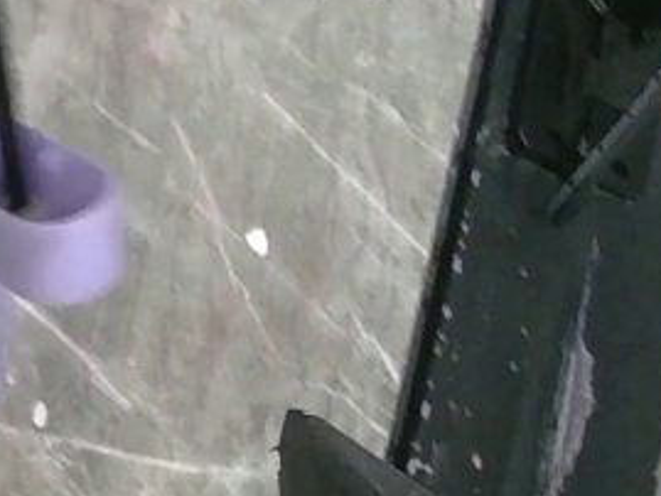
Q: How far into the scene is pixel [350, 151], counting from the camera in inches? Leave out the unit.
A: 17.1
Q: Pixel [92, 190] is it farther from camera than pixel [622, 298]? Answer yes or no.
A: No.
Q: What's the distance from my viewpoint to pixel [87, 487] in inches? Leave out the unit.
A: 13.8
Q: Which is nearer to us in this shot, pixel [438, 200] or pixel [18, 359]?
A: pixel [18, 359]
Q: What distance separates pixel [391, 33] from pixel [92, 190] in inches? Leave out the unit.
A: 10.0
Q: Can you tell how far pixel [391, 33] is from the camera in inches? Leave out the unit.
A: 17.9
